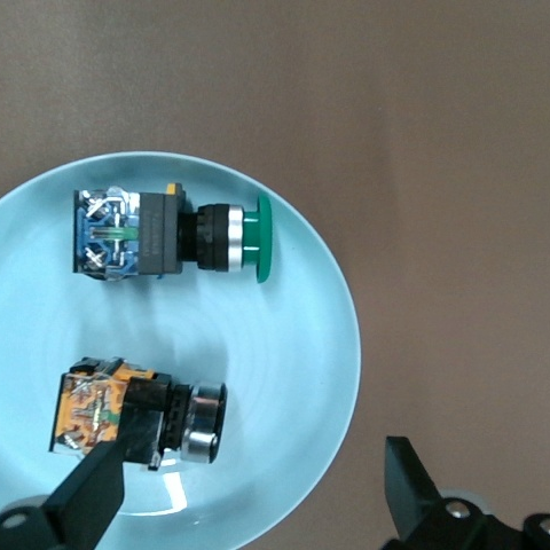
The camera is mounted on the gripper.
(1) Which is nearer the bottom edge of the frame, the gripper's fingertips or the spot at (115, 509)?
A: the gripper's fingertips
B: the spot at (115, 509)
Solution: B
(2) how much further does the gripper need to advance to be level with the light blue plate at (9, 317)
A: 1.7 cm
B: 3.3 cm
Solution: B
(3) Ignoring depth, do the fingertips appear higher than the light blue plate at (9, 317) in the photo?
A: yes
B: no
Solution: B
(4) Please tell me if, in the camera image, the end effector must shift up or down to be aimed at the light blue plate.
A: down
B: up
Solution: B
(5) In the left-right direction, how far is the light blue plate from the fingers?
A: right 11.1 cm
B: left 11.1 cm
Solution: B
